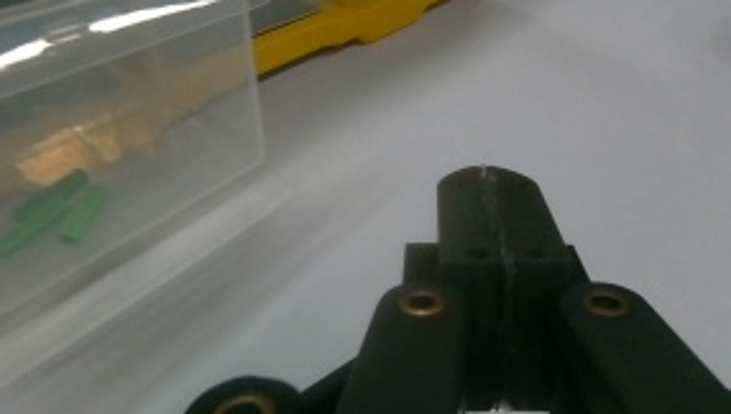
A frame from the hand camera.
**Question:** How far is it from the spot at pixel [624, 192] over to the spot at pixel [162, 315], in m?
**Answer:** Roughly 0.192 m.

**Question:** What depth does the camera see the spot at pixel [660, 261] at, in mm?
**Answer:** Estimated at 206 mm.

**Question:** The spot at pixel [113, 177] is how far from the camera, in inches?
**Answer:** The camera is 6.6 in from the spot at pixel [113, 177].

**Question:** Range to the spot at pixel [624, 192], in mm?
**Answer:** Around 236 mm.

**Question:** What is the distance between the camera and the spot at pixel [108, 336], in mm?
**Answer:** Roughly 184 mm from the viewpoint.

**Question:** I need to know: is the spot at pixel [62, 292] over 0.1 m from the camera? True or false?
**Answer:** true

